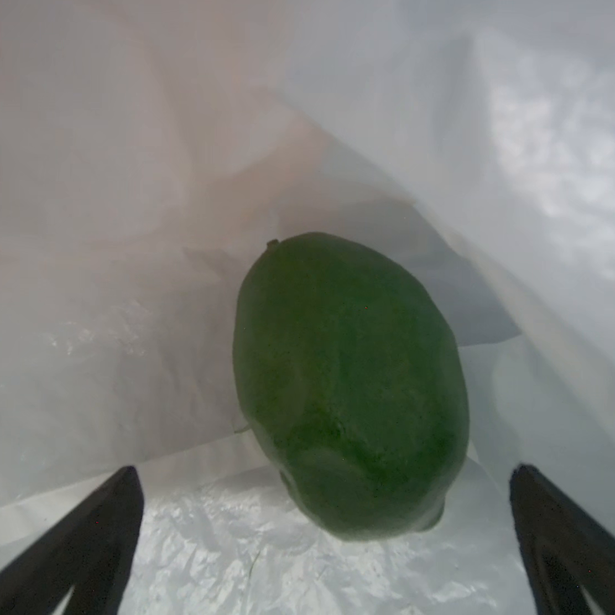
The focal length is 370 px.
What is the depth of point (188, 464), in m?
0.138
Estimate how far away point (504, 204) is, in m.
0.165
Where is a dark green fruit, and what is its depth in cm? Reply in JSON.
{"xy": [347, 389], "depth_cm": 9.8}
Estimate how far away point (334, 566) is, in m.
0.136
